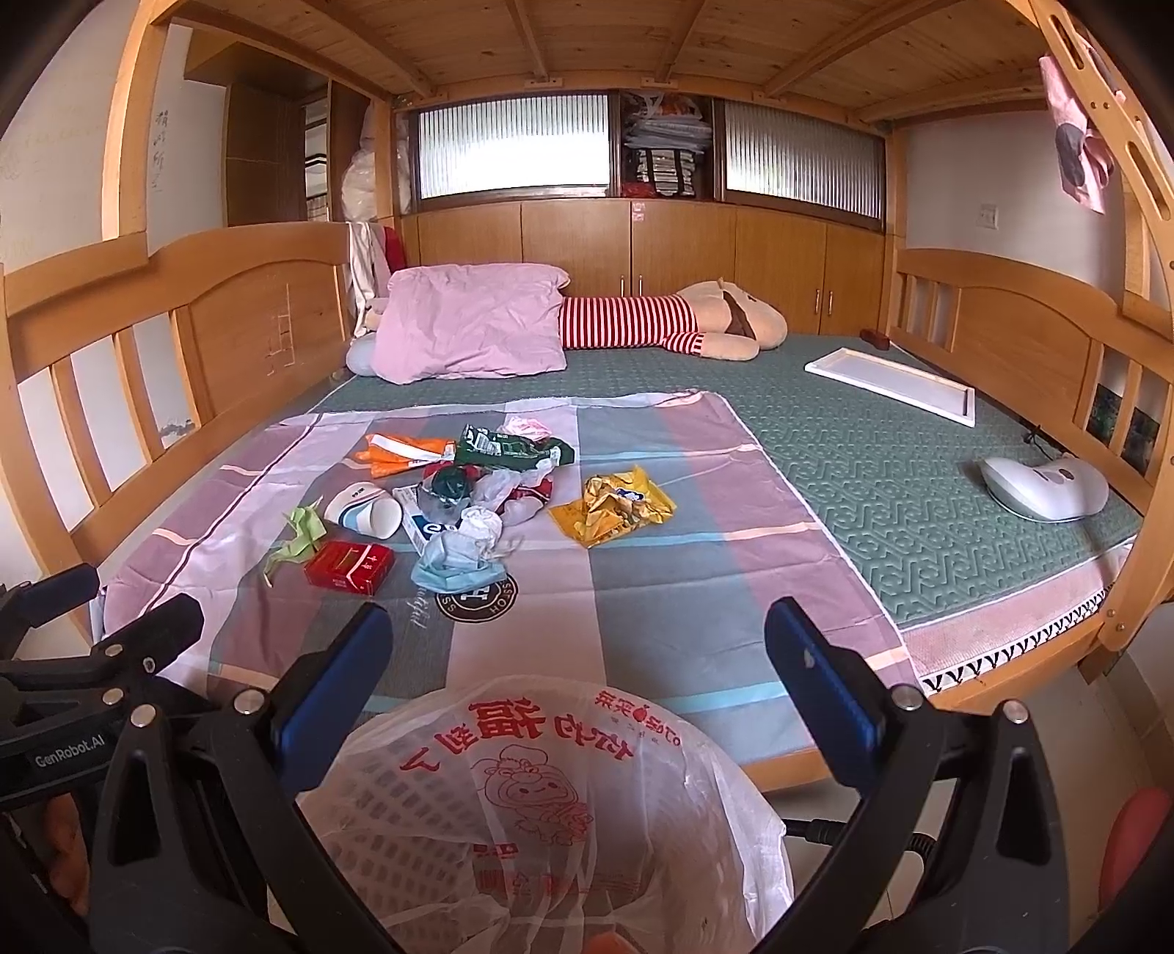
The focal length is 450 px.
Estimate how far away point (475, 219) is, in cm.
136.9
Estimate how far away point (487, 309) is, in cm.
107.9
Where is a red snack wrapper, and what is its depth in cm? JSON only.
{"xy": [356, 568], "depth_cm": 41.8}
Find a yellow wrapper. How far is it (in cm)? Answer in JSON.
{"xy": [617, 505], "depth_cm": 46.7}
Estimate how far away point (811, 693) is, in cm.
7.9
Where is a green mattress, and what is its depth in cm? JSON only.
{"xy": [886, 472], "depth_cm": 60.0}
